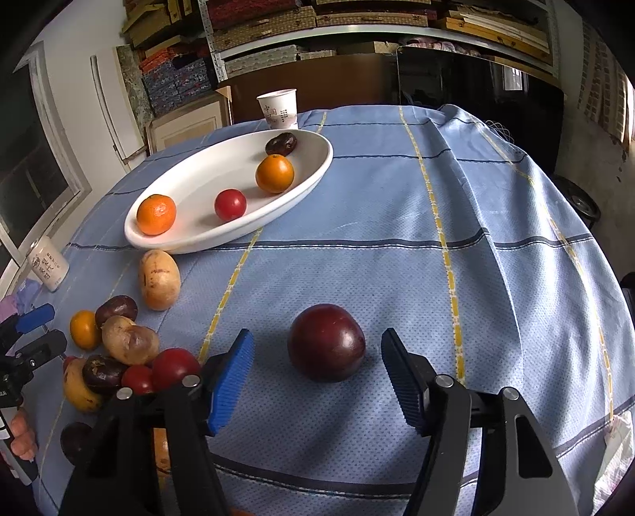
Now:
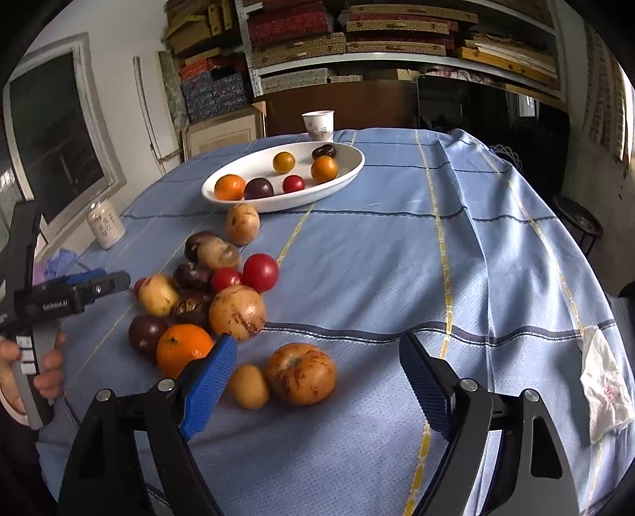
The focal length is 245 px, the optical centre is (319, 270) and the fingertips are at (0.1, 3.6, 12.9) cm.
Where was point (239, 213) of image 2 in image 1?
[148, 271]
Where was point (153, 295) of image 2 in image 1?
[74, 394]
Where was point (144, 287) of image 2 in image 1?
[66, 378]
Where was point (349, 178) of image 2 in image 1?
[310, 187]
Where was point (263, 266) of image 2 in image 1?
[176, 366]
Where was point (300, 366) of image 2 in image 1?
out of view
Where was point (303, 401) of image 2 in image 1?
out of view
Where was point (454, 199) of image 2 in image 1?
[466, 211]
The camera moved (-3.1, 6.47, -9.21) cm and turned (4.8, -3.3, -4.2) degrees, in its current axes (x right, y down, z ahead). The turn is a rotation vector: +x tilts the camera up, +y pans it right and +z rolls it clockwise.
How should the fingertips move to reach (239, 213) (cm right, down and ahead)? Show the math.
Same point in image 1: (148, 271)
Lens distortion: too large to triangulate
Depth ≈ 24.6 cm
Right of the camera ≈ -8.5 cm
Down from the camera ≈ -6.1 cm
From the fingertips = (right, down, depth) − fingertips = (-8.5, -6.1, 24.6) − (0.1, 3.6, 12.9) = (-8.6, -9.7, 11.7) cm
Would closing now pinch that exact spot? no
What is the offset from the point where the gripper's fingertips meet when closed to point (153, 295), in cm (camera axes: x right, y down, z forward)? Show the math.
Same point in image 1: (74, 394)
Lens distortion: too large to triangulate
Depth ≈ 18.7 cm
Right of the camera ≈ -15.2 cm
Down from the camera ≈ 2.2 cm
From the fingertips = (right, down, depth) − fingertips = (-15.2, 2.2, 18.7) − (0.1, 3.6, 12.9) = (-15.3, -1.4, 5.8) cm
Would closing now pinch that exact spot? no
